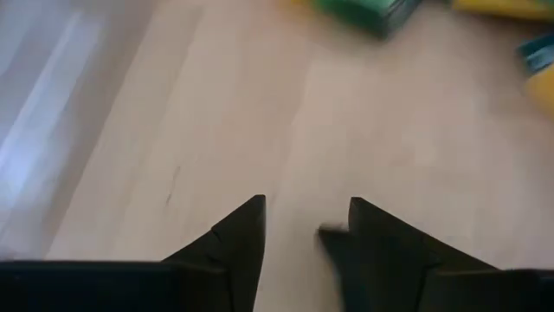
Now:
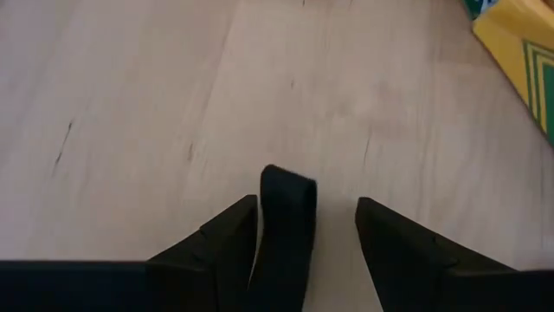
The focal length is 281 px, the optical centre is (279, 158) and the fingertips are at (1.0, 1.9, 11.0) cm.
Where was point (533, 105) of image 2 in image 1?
out of view
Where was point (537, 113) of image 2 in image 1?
out of view
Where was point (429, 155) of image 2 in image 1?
[488, 200]
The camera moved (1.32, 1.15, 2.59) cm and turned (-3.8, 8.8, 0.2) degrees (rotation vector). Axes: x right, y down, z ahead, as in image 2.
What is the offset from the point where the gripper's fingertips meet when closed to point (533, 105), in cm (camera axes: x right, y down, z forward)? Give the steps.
Same point in image 1: out of view, so can't triangulate
Estimated depth ≈ 10.7 cm
Right of the camera = (x - centre x) * depth / focal length = (533 - 279) * 10.7 / 281 = 9.7 cm
Down from the camera = (y - centre y) * depth / focal length = (105 - 158) * 10.7 / 281 = -2.0 cm
From the fingertips = (right, down, depth) - fingertips = (9.7, -2.0, 10.7) - (1.0, 1.9, 11.0) = (8.7, -3.9, -0.3) cm
If I closed now, would that point be between the fingertips? no
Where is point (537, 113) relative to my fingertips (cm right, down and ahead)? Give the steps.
Same point in image 1: out of view, so can't triangulate
Estimated depth ≈ 10.6 cm
Right of the camera ≈ 9.9 cm
Down from the camera ≈ -1.7 cm
From the fingertips = (right, down, depth) - fingertips = (9.9, -1.7, 10.6) - (1.0, 1.9, 11.0) = (8.9, -3.6, -0.4) cm
If I closed now, would that point be between the fingertips? no
